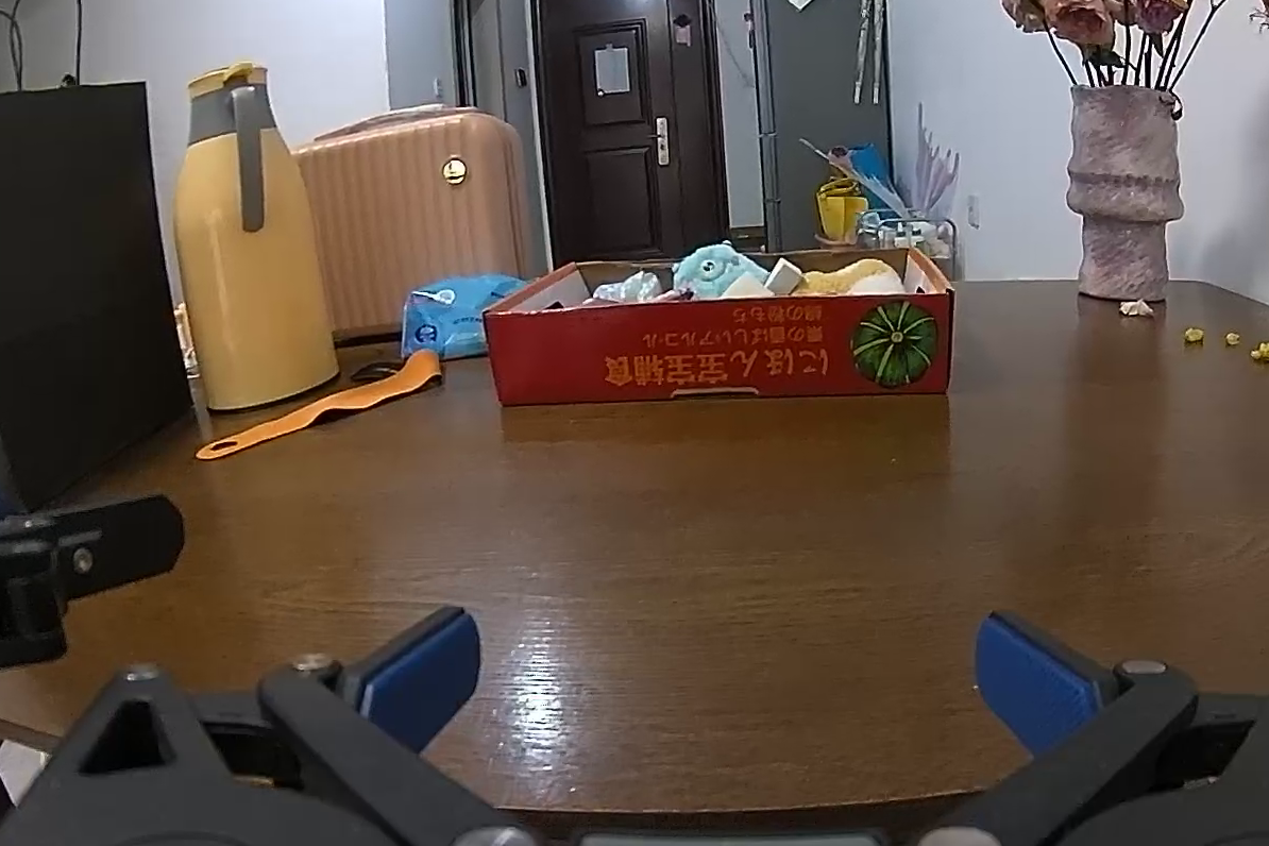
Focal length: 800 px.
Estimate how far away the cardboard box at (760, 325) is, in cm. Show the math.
True span ≈ 32.2 cm
Edges: (487, 334), (951, 320)
Span in the image = √((951 - 487)² + (334 - 320)²) = 464 px
Distance = focal length · true span / span in the image = 800 · 32.2 / 464 = 55.5 cm
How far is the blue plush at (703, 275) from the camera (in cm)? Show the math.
True span ≈ 7.0 cm
Edges: (675, 286), (748, 258)
Span in the image = √((748 - 675)² + (286 - 258)²) = 78 px
Distance = focal length · true span / span in the image = 800 · 7.0 / 78 = 71.8 cm
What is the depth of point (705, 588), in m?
0.321
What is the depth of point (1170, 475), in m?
0.382
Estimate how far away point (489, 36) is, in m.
3.863
